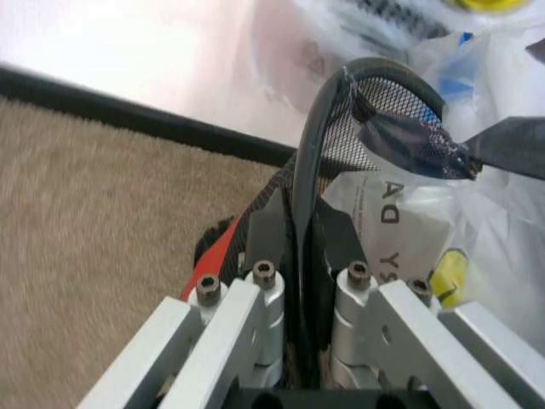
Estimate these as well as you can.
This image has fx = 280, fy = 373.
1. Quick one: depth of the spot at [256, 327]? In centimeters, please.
7.8
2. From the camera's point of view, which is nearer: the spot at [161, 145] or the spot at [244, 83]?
spot at [244, 83]
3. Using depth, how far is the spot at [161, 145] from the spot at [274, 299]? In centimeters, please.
43.2
